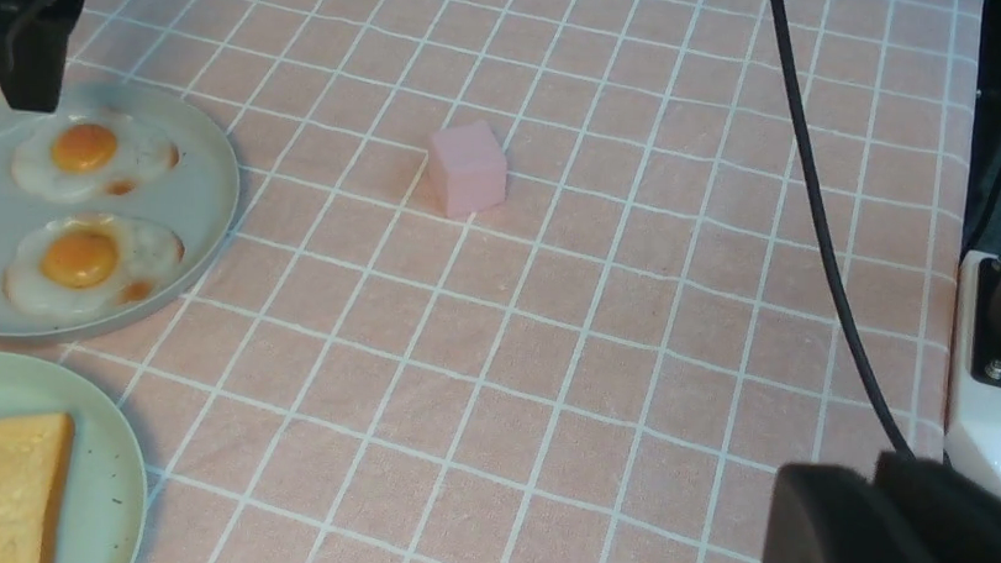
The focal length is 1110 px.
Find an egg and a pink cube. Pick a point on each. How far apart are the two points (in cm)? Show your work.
Egg: pixel (95, 261), depth ≈ 60.7 cm
Pink cube: pixel (468, 168), depth ≈ 62.3 cm
Difference across the image ≈ 21.0 cm
Depth difference = 62.3 - 60.7 = 1.6 cm
Distance = sqrt(difference across the image^2 + depth difference^2) = sqrt(21.0^2 + 1.6^2) = 21.1 cm
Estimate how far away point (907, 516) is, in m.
0.10
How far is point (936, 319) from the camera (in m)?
0.59
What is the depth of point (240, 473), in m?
0.53
